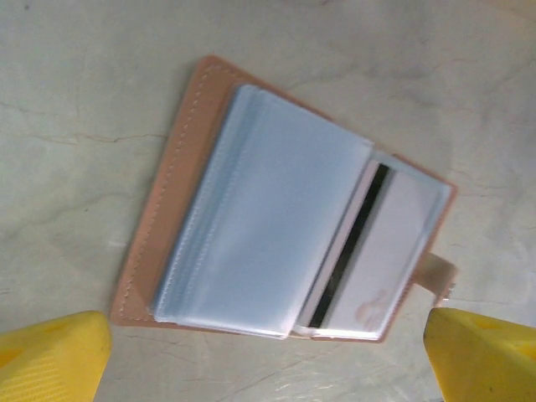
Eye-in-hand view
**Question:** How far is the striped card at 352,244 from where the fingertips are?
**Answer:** 76 millimetres

